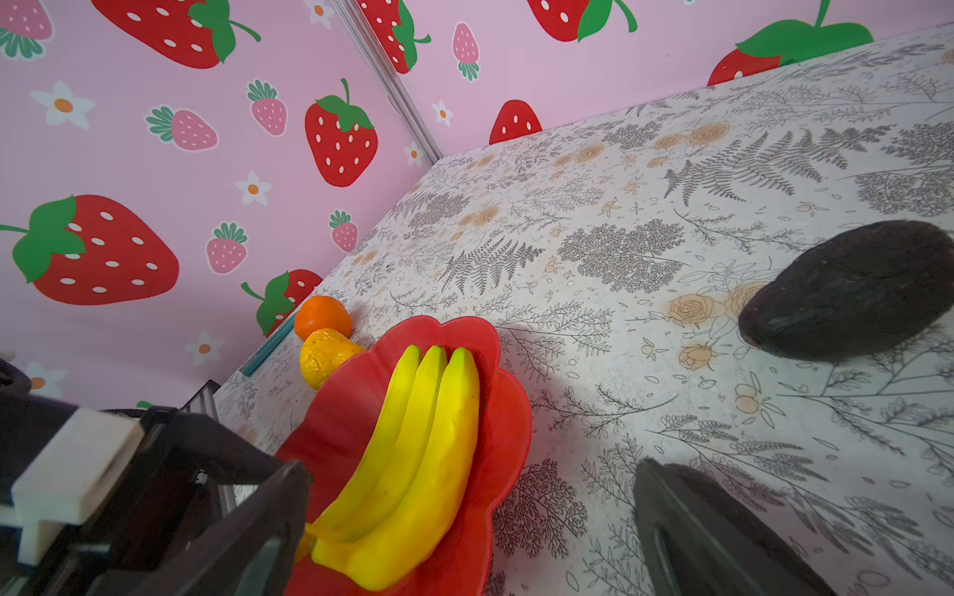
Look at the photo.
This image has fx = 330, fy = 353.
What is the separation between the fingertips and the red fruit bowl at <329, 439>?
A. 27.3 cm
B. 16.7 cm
A. 27.3 cm
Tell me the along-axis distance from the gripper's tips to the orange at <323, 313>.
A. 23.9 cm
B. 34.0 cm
B. 34.0 cm
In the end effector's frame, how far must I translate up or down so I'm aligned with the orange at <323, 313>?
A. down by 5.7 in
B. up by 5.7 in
A. down by 5.7 in
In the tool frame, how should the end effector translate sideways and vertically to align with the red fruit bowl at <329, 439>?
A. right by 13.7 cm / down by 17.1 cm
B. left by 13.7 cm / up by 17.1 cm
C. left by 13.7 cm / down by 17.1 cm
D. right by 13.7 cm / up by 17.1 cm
C. left by 13.7 cm / down by 17.1 cm
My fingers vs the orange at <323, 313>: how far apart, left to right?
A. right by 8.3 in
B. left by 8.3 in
B. left by 8.3 in
